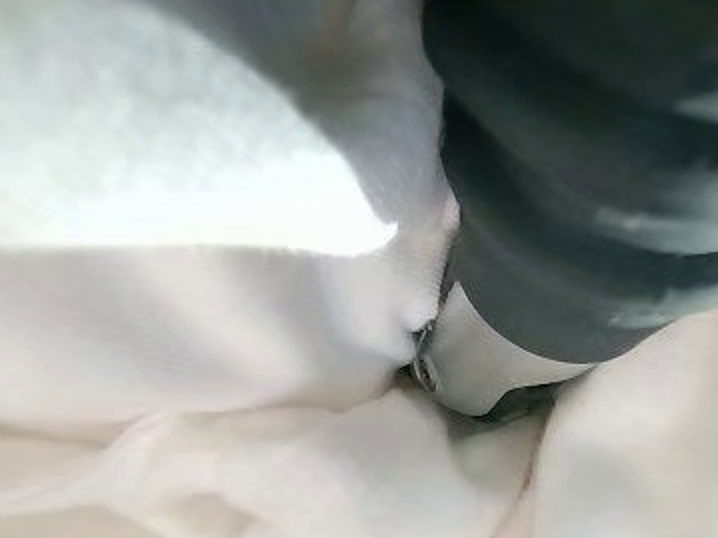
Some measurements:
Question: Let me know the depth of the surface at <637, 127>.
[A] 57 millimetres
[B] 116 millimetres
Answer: A

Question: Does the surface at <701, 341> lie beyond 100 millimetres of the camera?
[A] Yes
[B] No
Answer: B

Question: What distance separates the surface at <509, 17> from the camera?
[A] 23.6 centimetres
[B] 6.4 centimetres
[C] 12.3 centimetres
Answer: B

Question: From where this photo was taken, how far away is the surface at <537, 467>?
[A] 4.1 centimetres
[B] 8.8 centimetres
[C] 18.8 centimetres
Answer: B

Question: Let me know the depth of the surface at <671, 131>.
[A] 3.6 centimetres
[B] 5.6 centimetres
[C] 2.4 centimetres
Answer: B

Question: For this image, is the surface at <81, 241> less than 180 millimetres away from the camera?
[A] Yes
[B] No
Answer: A

